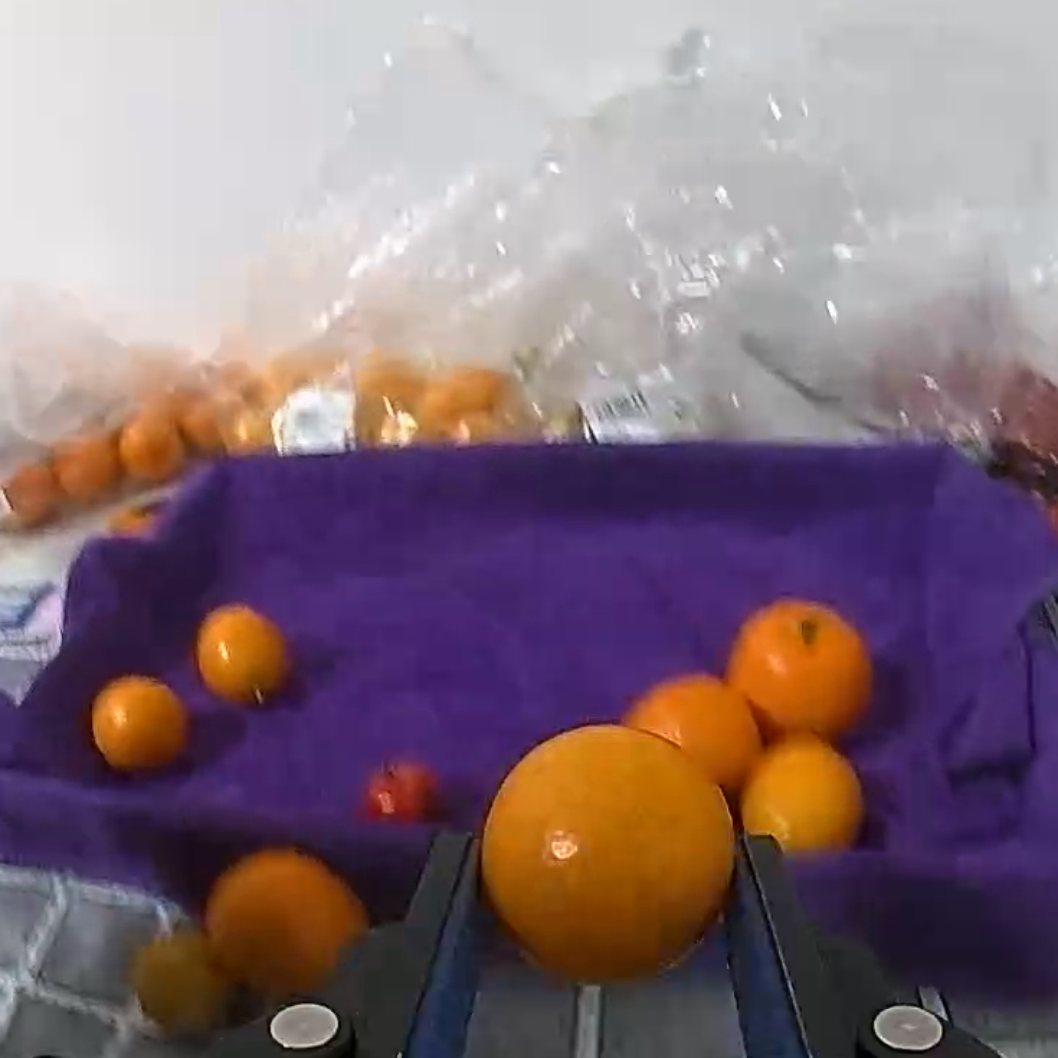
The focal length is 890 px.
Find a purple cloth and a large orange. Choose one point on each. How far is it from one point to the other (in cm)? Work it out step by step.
Purple cloth: pixel (464, 608), depth ≈ 33.3 cm
Large orange: pixel (608, 841), depth ≈ 10.5 cm
Difference across the image ≈ 6.4 cm
Depth difference = 33.3 - 10.5 = 22.8 cm
Distance = √(difference across the image² + depth difference²) = √(6.4² + 22.8²) = 23.7 cm
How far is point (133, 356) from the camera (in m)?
0.423
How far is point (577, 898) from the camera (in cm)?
10.4
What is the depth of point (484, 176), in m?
0.390
